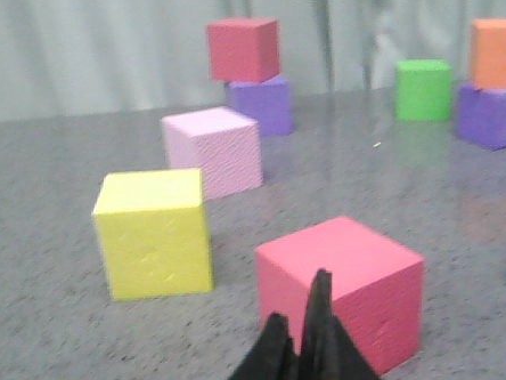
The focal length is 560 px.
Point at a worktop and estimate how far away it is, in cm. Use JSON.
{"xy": [35, 357], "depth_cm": 29.8}
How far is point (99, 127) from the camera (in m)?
0.670
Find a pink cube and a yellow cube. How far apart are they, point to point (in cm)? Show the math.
Pink cube: pixel (214, 151), depth ≈ 46.1 cm
Yellow cube: pixel (156, 232), depth ≈ 32.6 cm
Gap across the image ≈ 6.7 cm
Depth gap = 46.1 - 32.6 = 13.5 cm
Distance = sqrt(gap across the image^2 + depth gap^2) = sqrt(6.7^2 + 13.5^2) = 15.1 cm
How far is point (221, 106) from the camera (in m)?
0.752
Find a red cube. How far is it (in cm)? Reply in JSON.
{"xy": [342, 289], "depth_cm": 24.6}
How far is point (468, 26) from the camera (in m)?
0.849
